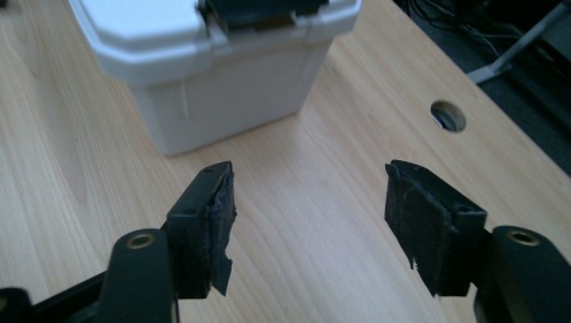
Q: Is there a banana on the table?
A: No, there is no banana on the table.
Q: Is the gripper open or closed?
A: It is open.
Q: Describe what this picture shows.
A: An open black gripper is over a light wood-grain table with a white and grey plastic container on it and a round hole near the table's edge.
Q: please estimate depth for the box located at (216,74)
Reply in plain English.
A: The camera is 20.5 cm from the box located at (216,74).
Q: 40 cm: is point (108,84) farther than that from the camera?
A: Nope.
